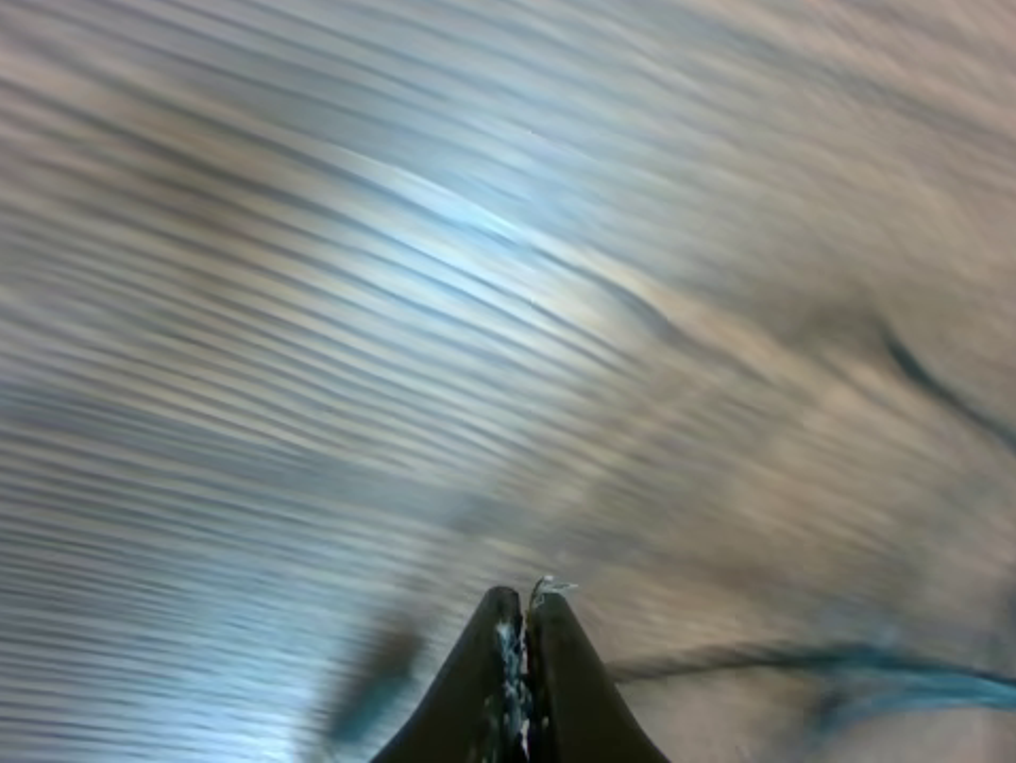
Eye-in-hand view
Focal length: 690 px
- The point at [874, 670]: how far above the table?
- 0 mm
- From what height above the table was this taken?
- 176 mm
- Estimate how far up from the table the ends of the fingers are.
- 92 mm
